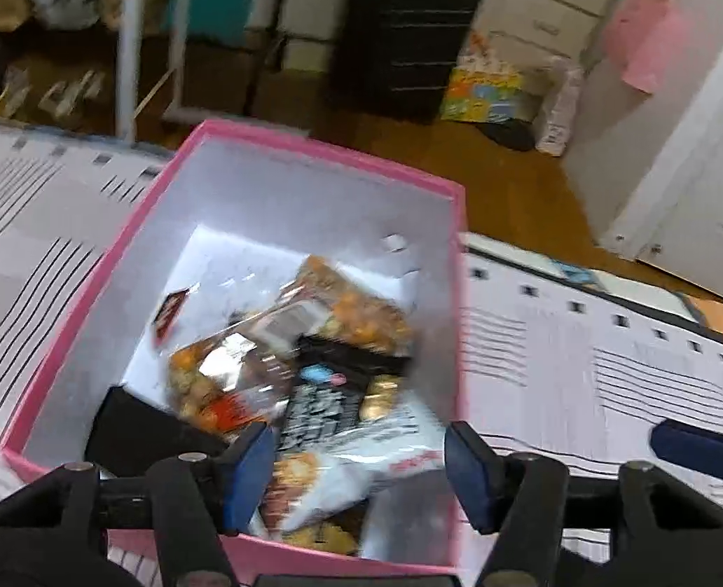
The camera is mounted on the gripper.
### What's the z-distance of the pink box at pixel 67,361 from the camera? [inches] Just the number.
9.2

### Give me the range from the camera to the spot at pixel 196,2. [inches] Just the number.
44.4

### Estimate the distance between the camera and the white chocolate snack bar at pixel 347,466. [inches] Just the number.
9.0

### I need to know which is nearer the camera, the spot at pixel 152,233 or the spot at pixel 494,393.
spot at pixel 152,233

### For the spot at pixel 313,87 and the spot at pixel 54,538, how much farther from the camera is the first? [inches] Just the number.
59.9

